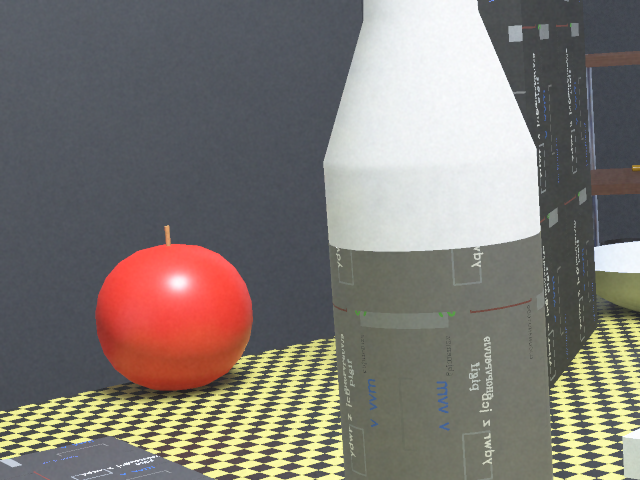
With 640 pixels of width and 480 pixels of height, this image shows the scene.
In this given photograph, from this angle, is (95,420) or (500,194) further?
(95,420)

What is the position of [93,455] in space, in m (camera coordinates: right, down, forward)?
(-0.094, 0.089, 0.613)

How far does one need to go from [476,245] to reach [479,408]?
0.145ft

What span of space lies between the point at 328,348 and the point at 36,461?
268 mm

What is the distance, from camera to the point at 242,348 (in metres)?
0.760

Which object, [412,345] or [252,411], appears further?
[252,411]

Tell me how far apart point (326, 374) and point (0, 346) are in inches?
15.87

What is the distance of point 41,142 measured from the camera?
3.656ft

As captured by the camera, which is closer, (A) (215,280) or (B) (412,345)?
(B) (412,345)

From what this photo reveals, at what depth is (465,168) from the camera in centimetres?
39.0

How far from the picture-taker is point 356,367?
410 mm

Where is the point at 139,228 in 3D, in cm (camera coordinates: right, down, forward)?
(-14.3, -0.9, 117.2)

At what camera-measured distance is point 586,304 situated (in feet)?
2.676

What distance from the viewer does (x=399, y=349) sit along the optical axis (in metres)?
0.399

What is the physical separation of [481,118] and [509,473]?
0.318 ft

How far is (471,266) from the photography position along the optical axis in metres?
0.394

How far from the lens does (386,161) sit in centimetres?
39.3

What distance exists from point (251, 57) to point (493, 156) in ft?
2.801

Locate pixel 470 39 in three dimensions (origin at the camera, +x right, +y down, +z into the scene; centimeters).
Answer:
(4.1, -5.4, 40.1)

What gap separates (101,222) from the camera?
1.151 meters

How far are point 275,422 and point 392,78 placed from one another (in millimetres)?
319
